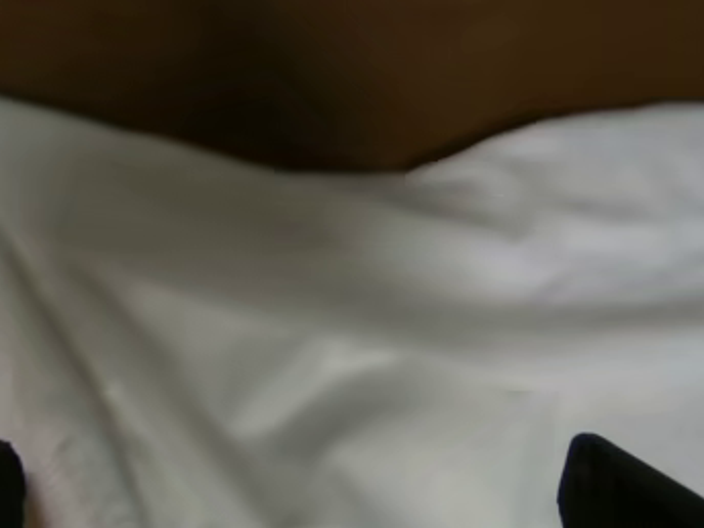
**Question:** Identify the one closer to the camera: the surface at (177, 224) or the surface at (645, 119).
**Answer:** the surface at (177, 224)

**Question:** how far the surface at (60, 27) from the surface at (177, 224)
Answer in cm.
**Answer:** about 8.7 centimetres

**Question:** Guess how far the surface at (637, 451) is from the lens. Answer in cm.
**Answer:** about 25.7 centimetres

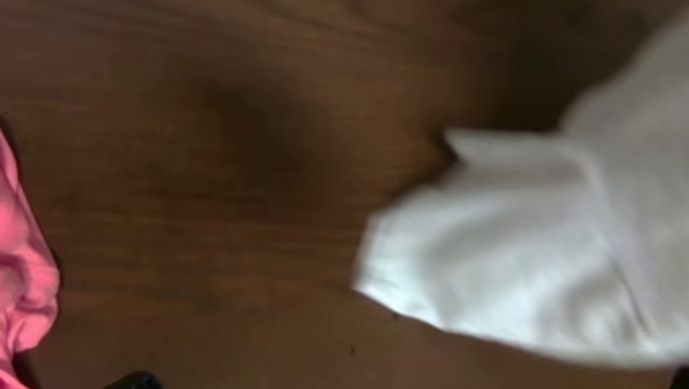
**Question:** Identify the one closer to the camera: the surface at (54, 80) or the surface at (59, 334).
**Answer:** the surface at (59, 334)

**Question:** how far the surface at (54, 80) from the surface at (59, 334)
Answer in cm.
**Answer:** about 16.1 centimetres

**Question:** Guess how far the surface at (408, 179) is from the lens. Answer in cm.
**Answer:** about 40.3 centimetres

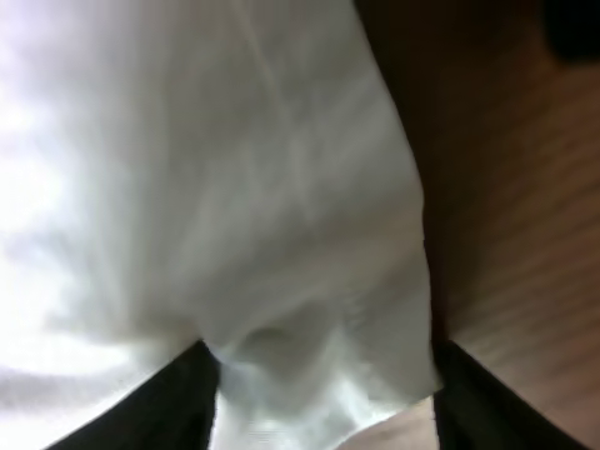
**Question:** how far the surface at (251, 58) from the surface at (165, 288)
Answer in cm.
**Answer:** about 5.5 centimetres

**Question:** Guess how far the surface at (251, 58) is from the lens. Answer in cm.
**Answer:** about 7.8 centimetres

